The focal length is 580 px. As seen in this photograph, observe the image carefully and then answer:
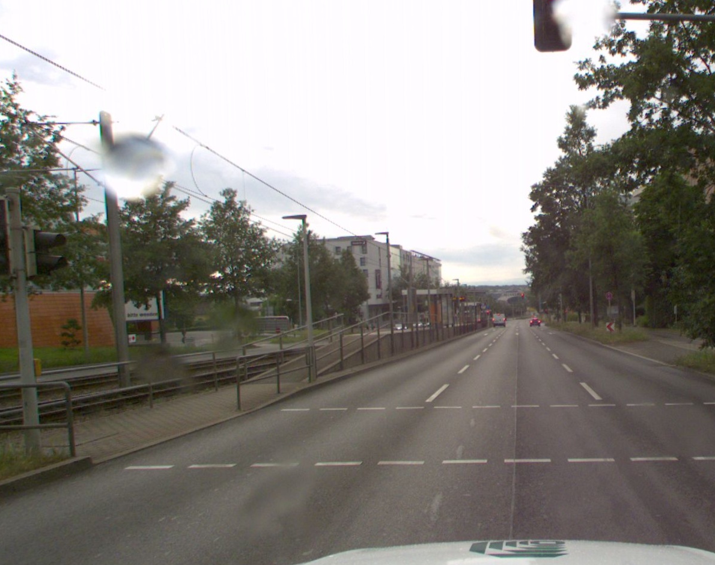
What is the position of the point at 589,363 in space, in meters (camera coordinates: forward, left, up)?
(18.37, -7.79, -2.68)

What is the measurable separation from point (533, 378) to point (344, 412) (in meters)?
6.22

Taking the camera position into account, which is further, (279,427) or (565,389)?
(565,389)

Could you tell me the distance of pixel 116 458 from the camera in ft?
25.3

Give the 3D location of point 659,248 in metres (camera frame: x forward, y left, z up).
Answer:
(45.08, -25.42, 3.01)

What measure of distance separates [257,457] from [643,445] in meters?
4.61

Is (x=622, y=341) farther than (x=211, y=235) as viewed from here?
No

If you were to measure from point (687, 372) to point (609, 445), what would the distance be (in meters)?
9.95

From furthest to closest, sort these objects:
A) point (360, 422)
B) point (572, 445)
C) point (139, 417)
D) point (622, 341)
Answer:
point (622, 341) > point (139, 417) > point (360, 422) > point (572, 445)

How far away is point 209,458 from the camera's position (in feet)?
23.8

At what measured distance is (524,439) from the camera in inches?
283

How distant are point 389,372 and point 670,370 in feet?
27.3

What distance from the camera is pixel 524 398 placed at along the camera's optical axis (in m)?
10.8

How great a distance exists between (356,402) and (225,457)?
4.65m

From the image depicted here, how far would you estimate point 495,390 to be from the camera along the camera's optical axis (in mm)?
12321

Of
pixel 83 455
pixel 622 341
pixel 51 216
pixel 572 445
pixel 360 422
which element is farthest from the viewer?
pixel 51 216

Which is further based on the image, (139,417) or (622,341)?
(622,341)

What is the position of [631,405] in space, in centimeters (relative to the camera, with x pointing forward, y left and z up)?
(925, -473, -210)

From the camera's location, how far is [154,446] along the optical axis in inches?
331

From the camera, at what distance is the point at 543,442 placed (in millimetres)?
6776

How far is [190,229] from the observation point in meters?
47.2

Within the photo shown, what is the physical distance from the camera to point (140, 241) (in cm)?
4590

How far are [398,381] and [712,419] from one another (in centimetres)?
865
